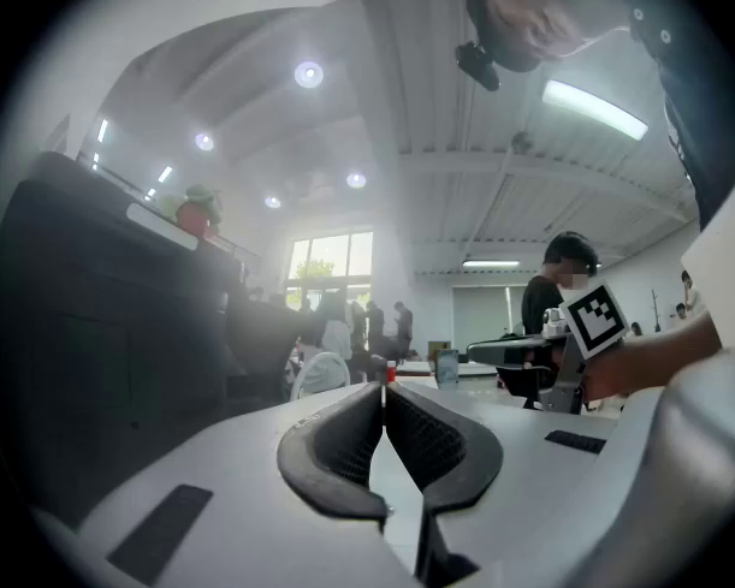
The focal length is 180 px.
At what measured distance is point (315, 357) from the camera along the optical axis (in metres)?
0.414

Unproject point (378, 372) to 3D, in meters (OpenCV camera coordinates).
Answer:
(0.159, 1.199, 2.650)

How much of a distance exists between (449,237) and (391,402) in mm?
3601

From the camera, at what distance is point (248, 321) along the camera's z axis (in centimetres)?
65.7

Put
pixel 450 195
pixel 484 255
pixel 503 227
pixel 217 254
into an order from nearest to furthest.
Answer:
pixel 217 254, pixel 450 195, pixel 503 227, pixel 484 255

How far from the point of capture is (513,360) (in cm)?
16.3

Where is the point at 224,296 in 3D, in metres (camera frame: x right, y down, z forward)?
(-0.363, 0.006, 0.398)

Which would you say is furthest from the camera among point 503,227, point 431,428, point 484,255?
point 484,255

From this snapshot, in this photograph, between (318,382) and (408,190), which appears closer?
(318,382)

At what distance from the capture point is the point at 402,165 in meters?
1.624

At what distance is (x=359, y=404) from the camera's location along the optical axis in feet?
0.278

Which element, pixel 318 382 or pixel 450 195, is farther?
pixel 450 195

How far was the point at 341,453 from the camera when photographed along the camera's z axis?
66mm

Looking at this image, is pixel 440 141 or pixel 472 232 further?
pixel 472 232

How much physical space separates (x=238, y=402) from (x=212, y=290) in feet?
2.018

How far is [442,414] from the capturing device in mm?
65

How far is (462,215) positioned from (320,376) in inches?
113.22

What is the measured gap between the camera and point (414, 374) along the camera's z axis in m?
1.850

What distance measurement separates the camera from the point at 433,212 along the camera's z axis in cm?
250.6

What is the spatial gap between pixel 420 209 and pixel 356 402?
2.834 meters

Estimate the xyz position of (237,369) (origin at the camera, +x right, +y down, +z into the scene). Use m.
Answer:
(-0.555, 0.322, 0.656)

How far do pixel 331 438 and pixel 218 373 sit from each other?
463 millimetres

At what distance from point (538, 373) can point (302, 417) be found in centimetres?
26.6
